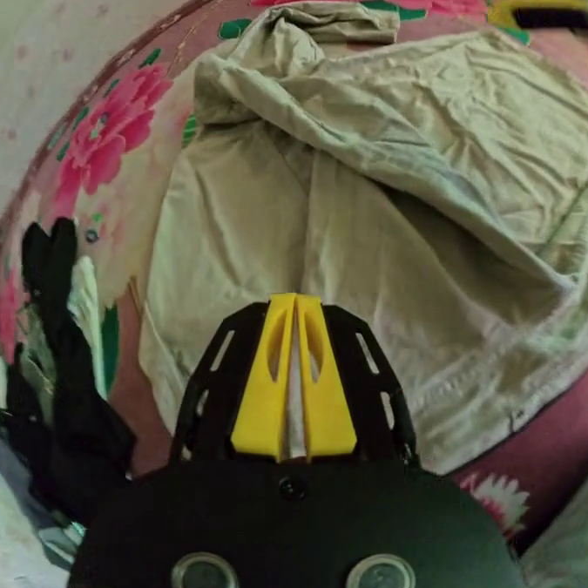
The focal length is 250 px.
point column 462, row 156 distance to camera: 0.20 m
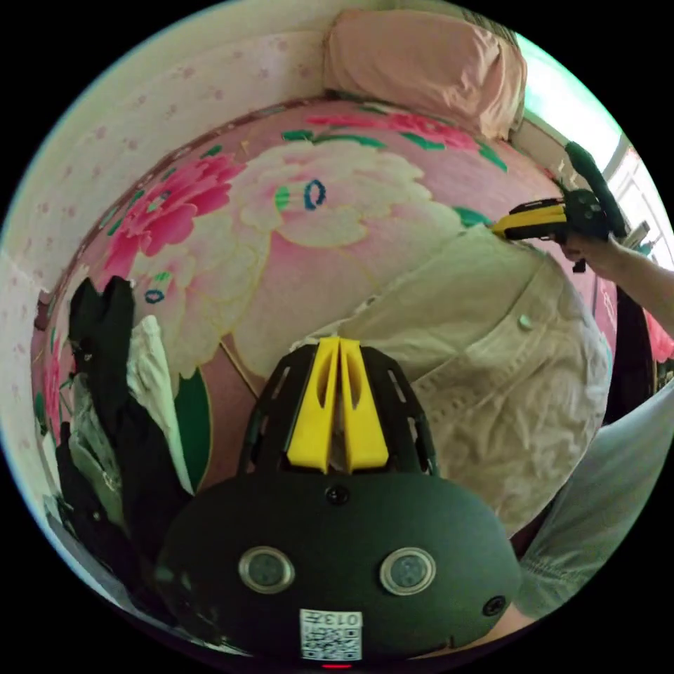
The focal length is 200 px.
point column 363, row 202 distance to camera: 0.28 m
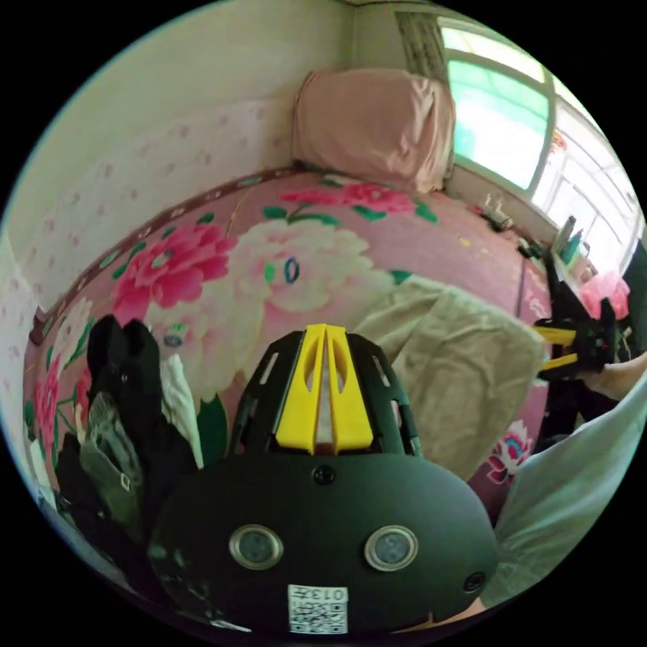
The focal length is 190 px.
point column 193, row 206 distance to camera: 0.84 m
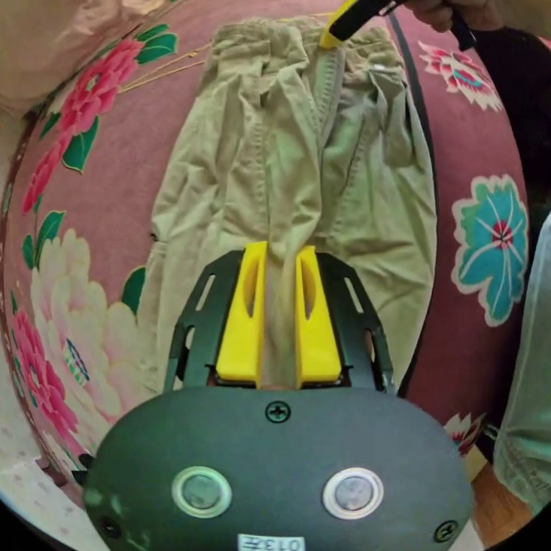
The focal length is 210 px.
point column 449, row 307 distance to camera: 0.18 m
